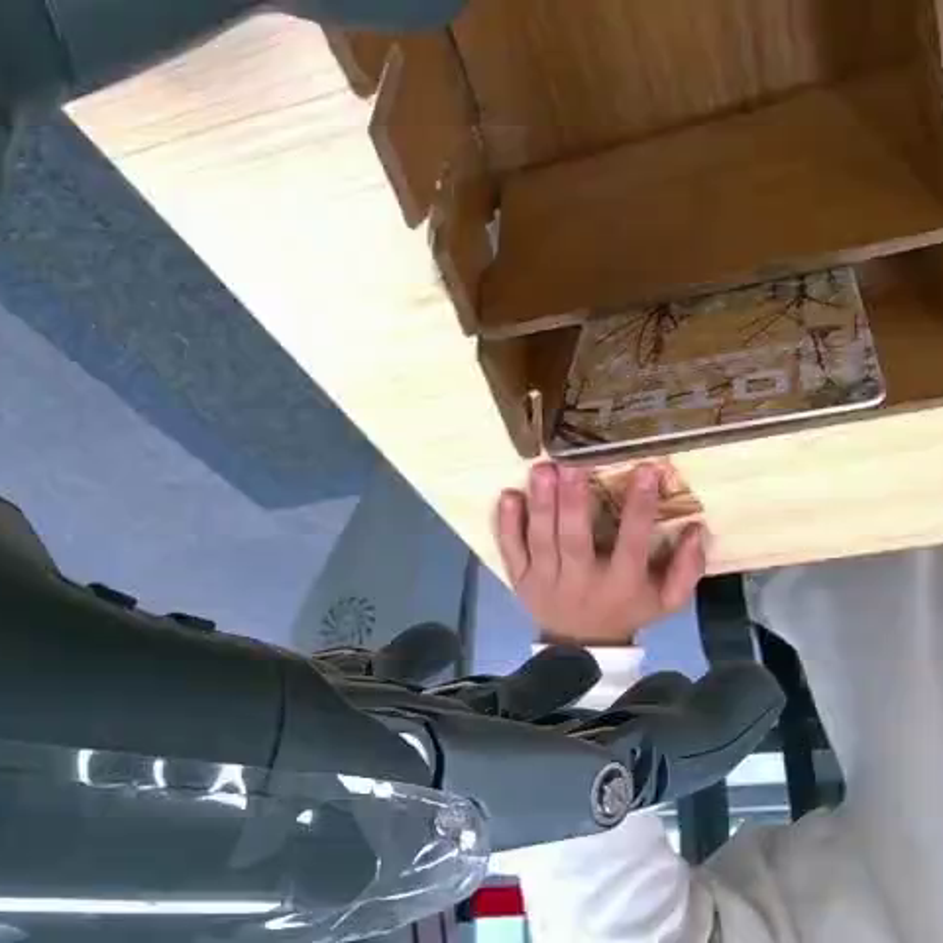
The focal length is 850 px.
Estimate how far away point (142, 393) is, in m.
1.542
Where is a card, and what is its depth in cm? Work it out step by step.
Position in the image: (718, 360)
Endpoints: (564, 390), (871, 334)
Size in pixels = √((871 - 564)² + (390 - 334)²) = 312 px
Real size ≈ 5.5 cm
Distance = focal length × real size / size in pixels = 850 × 5.5 / 312 = 15.0 cm
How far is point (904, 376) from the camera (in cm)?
18.0
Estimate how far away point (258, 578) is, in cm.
215.7
